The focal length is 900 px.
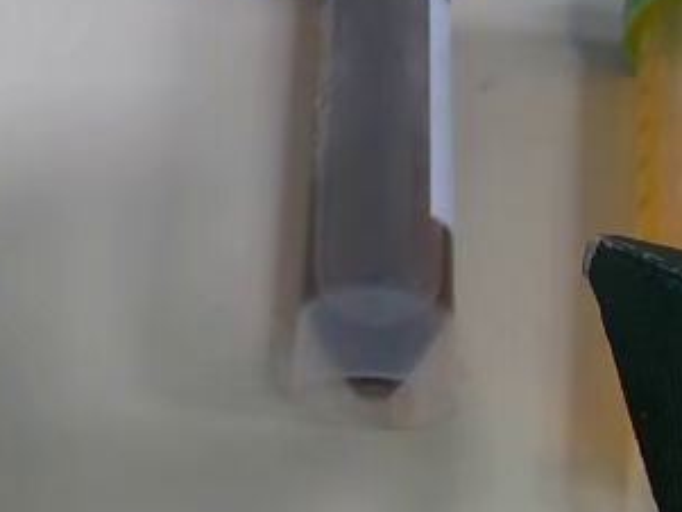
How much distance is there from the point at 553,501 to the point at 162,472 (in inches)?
2.57

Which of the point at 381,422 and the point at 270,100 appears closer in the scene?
the point at 381,422

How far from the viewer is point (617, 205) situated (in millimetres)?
191

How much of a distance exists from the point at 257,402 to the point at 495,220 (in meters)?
0.061

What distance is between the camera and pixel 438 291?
6.03 inches

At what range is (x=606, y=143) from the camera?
19.8cm

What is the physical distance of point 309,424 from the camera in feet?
0.540

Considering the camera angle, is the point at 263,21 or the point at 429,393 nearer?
the point at 429,393

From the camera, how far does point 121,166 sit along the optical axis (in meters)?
0.192

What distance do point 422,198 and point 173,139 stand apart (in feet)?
0.211

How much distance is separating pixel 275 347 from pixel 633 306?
0.283 feet

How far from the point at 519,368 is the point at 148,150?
0.289 feet

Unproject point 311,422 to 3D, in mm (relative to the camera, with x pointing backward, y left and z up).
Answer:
(-165, 6, -30)

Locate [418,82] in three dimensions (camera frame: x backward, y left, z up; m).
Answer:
(-0.174, -0.014, 0.033)

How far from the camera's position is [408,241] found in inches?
6.11

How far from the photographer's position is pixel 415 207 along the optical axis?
15.9 centimetres

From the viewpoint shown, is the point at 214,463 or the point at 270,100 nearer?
the point at 214,463

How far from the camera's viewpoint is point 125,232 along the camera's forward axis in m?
0.184

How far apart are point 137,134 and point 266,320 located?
0.178 ft

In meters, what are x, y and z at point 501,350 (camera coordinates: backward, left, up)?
(-0.174, -0.029, -0.017)

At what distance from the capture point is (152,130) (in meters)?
0.197
